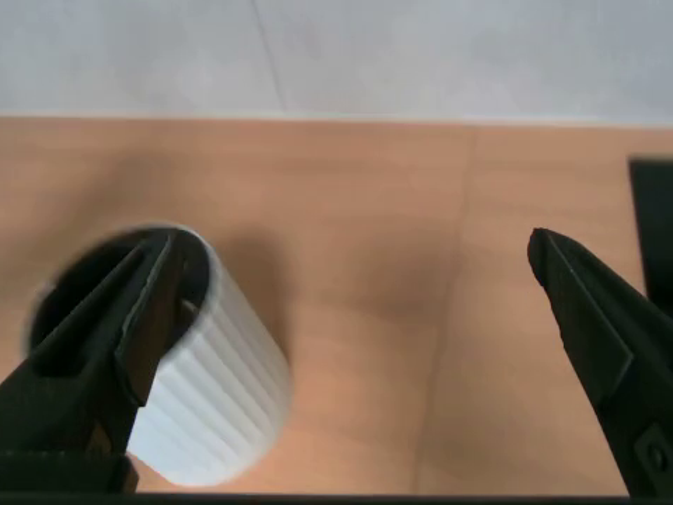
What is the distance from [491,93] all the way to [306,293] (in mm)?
377

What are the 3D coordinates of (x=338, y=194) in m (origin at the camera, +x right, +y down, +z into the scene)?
(0.002, -0.080, 0.625)

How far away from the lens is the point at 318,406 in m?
0.443

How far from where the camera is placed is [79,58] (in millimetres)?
777

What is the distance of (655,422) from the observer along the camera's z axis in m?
0.078

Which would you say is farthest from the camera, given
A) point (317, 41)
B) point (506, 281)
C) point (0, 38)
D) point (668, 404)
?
point (0, 38)

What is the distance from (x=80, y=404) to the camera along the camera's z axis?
70 millimetres

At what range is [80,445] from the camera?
68 mm

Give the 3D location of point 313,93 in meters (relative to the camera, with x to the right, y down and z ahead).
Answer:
(-0.037, -0.248, 0.708)

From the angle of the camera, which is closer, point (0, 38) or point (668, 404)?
point (668, 404)

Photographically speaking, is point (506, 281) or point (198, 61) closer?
point (506, 281)

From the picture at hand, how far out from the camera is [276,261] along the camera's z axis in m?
0.568

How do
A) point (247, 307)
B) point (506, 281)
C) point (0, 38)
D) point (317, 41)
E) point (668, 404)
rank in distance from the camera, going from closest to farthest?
point (668, 404)
point (247, 307)
point (506, 281)
point (317, 41)
point (0, 38)

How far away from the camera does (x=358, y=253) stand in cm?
55.5

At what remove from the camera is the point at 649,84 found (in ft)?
1.858

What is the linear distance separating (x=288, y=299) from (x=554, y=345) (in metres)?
0.281

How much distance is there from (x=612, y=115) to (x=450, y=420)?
1.531ft

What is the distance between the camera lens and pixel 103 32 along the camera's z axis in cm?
72.3

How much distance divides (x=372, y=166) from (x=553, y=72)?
25.9 centimetres

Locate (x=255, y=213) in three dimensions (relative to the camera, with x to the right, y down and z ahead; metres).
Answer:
(-0.112, -0.053, 0.630)

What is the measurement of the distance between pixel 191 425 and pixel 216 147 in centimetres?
53.4

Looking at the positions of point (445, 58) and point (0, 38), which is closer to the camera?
point (445, 58)

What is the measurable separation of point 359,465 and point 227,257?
303mm
